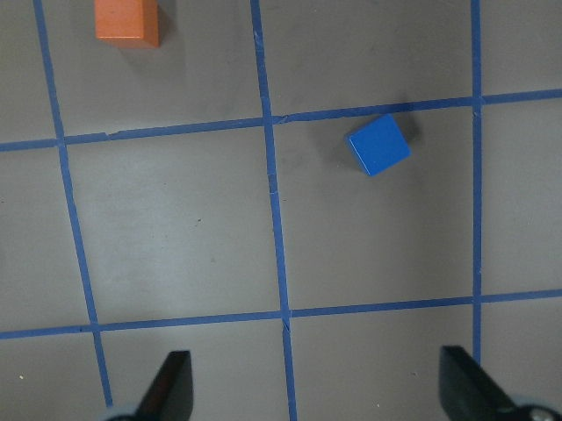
Input: I wonder if pixel x=388, y=337 is further away from the camera than pixel x=135, y=44. Yes or no?
Output: yes
Input: i need the depth for pixel x=438, y=95
I need it in millimeters. Digits only.
Output: 461
Input: Q: distance between pixel x=438, y=95 and pixel x=388, y=337 (millimeters)? Digits only.
Output: 300
Input: What's the camera depth reading for pixel x=26, y=118 (millimeters)? Digits only.
Output: 478
Input: Give me the range from the camera to pixel x=300, y=301. I need it in millimeters. Digits only.
Output: 512
Input: I want to know how far pixel x=320, y=107 is from pixel x=135, y=44. I need it in millimeters. Digits only.
Output: 212
